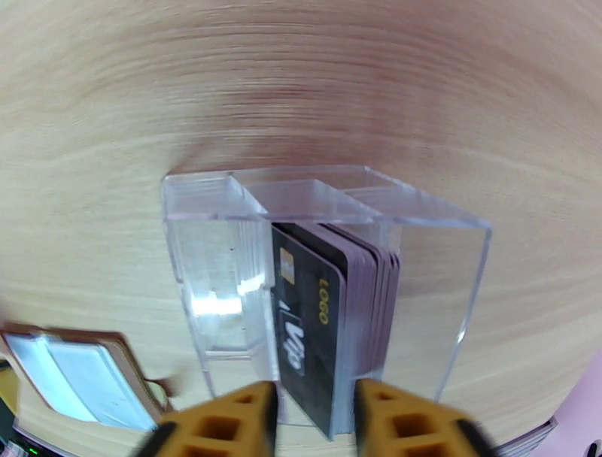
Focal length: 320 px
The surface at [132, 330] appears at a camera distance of 16 centimeters.
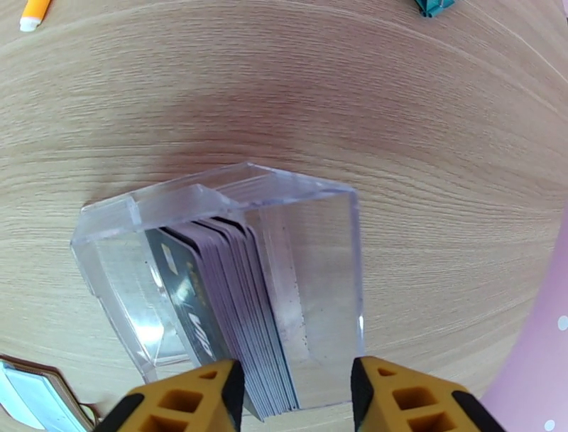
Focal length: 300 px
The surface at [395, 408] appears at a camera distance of 6 centimeters.
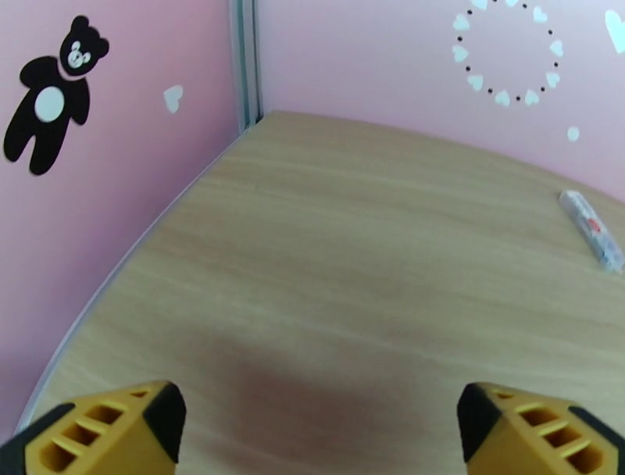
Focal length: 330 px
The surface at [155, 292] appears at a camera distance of 24 centimeters.
